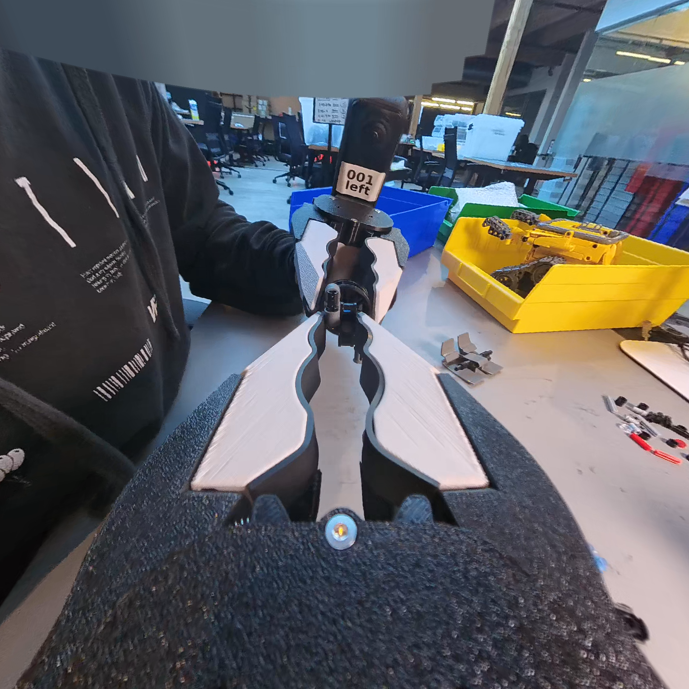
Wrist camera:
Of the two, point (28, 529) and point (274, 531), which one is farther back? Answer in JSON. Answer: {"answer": "point (28, 529)"}
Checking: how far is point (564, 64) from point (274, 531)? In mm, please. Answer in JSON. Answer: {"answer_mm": 7871}
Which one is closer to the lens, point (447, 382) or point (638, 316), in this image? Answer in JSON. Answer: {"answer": "point (447, 382)"}
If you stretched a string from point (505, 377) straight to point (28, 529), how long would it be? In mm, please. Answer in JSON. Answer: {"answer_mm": 385}
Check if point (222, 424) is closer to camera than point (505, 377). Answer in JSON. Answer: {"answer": true}
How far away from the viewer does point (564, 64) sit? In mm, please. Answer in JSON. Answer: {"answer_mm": 4965}
